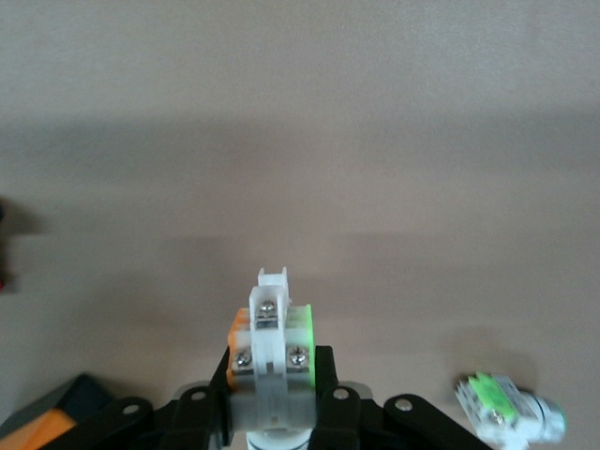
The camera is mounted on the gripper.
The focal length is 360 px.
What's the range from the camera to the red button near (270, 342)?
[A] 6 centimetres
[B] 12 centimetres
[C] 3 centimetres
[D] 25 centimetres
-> [B]
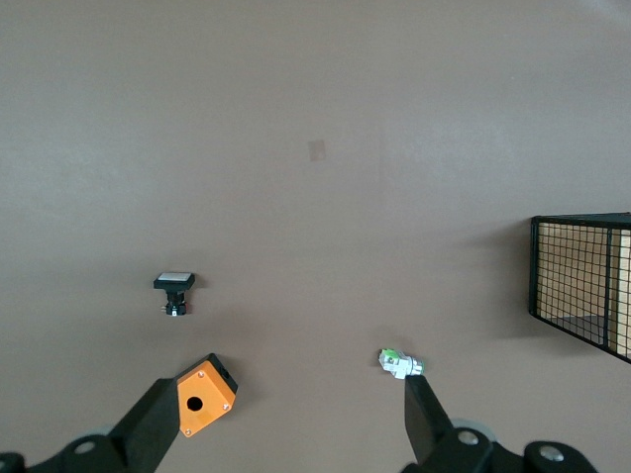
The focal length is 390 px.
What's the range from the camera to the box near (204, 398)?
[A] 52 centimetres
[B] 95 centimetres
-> [A]
